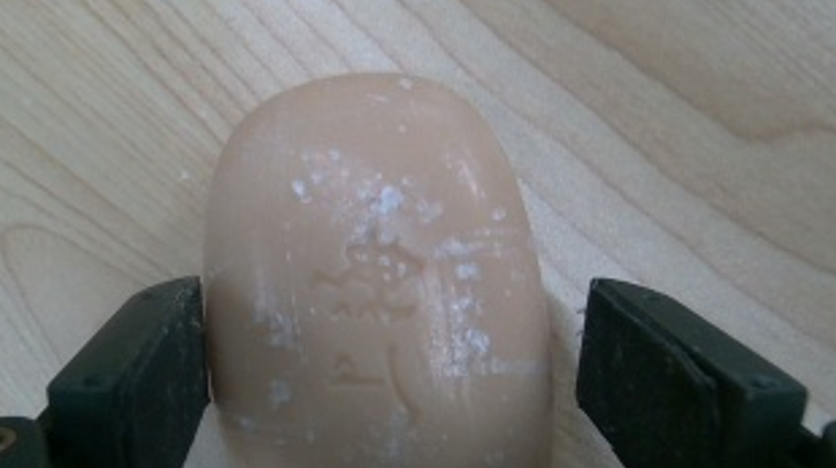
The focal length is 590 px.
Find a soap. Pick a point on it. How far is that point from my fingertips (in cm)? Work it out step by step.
Where the fingertips would meet: at (394, 320), depth ≈ 11.2 cm
Soap: at (380, 315), depth ≈ 9.0 cm
Ahead = object depth − fingertip depth = 9.0 − 11.2 = -2.2 cm
Right of the fingertips ≈ -0.4 cm
Down from the fingertips ≈ -0.2 cm
Total distance = √(ahead² + right² + down²) = √((-2.2)² + (-0.4)² + (-0.2)²) = 2.2 cm
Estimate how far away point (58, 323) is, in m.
0.12
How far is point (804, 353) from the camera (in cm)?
10.9
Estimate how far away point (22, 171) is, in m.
0.12
